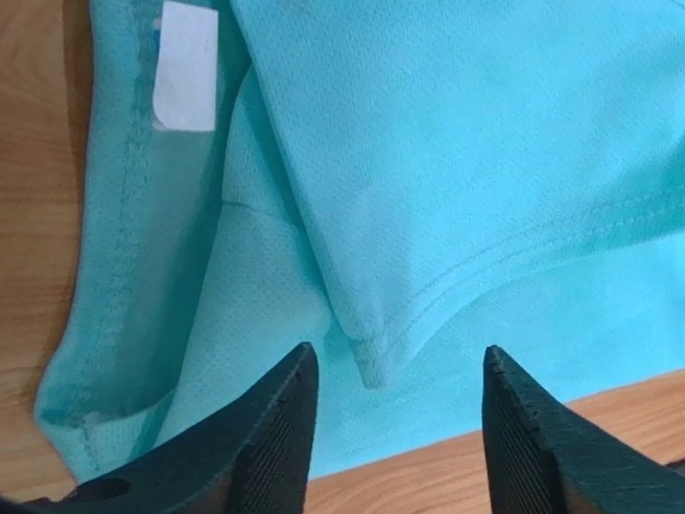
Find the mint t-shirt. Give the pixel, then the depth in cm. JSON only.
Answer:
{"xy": [541, 74], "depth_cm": 19.0}

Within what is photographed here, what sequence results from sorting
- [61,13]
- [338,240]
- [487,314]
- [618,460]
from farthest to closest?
[487,314] → [338,240] → [61,13] → [618,460]

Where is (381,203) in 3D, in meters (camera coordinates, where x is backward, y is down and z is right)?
(-0.175, -0.014, 0.010)

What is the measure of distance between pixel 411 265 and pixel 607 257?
113 millimetres

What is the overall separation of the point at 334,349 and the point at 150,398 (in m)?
0.050

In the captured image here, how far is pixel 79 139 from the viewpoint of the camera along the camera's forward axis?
15.6 cm

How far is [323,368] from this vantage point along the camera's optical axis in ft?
0.634

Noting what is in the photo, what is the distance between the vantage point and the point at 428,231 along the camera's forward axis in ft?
0.607

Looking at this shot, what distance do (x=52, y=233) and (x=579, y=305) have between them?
0.616ft

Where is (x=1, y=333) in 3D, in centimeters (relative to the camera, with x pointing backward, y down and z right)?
(-16.0, 1.7, -7.7)

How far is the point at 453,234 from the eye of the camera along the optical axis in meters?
0.191

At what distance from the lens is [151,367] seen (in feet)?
0.582

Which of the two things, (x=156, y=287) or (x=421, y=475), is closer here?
(x=156, y=287)

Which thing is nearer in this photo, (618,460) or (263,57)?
(618,460)

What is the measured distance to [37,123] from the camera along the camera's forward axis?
5.94 inches

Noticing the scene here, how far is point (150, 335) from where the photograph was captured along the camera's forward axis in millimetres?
175

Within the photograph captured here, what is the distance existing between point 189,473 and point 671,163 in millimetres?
199

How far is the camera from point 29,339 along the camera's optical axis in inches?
6.41
